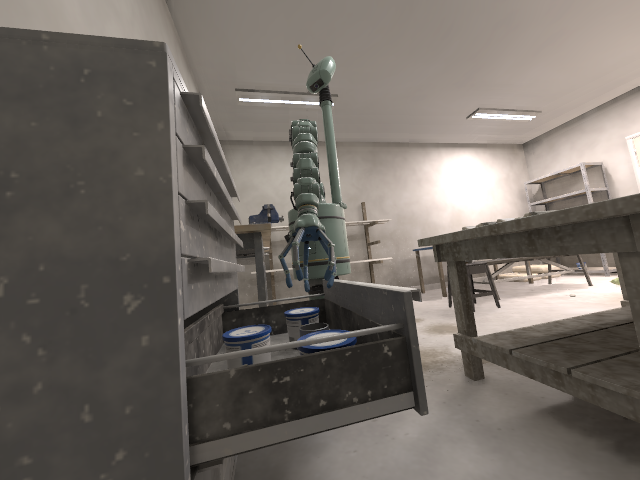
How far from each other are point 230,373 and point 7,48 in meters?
0.525

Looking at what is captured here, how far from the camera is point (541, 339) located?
968 mm

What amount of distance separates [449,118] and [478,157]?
1484 millimetres

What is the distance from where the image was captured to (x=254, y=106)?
3057mm

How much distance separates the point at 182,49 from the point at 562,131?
6.071m

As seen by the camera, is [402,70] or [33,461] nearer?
[33,461]

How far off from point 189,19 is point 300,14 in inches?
35.49

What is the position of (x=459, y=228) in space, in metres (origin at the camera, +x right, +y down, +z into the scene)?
(2.584, -0.213, 4.463)

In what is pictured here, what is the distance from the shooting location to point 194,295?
39.3 cm

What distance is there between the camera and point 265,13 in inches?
77.49

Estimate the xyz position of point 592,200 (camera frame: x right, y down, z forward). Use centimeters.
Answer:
(423.1, -61.3, 374.1)

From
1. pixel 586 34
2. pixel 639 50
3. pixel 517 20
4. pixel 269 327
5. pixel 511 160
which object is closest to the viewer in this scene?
pixel 269 327

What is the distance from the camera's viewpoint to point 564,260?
4.507m

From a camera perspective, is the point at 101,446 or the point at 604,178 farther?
the point at 604,178

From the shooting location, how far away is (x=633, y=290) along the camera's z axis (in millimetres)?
619

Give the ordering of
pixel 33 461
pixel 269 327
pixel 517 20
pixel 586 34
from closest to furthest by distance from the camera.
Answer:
pixel 33 461, pixel 269 327, pixel 517 20, pixel 586 34

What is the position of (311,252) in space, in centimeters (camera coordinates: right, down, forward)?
(-3.8, 5.6, 108.7)

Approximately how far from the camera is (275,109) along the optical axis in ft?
10.355

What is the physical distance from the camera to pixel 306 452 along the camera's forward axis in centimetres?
81.0

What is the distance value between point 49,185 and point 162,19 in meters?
2.193

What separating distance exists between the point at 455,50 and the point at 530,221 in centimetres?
274.2

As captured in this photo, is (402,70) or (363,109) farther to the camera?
(363,109)

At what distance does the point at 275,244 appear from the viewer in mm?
3709
